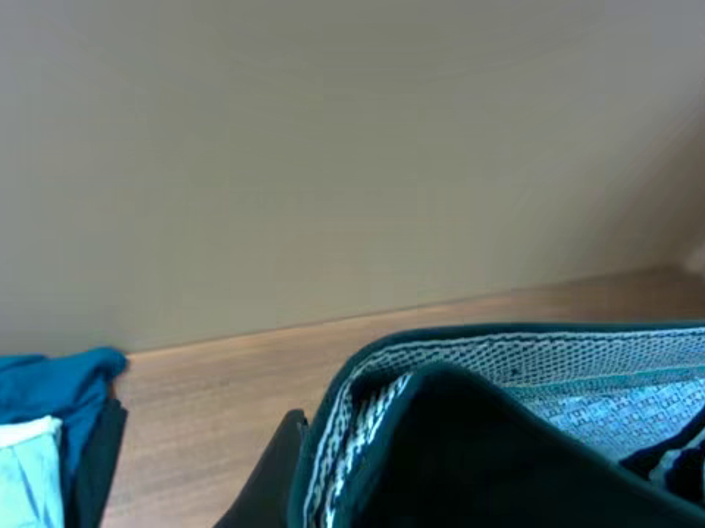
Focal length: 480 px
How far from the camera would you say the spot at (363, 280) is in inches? 31.0in
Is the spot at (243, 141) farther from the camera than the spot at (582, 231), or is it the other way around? The spot at (582, 231)
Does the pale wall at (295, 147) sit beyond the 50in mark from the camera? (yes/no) No
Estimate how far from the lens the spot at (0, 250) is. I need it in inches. 22.3in
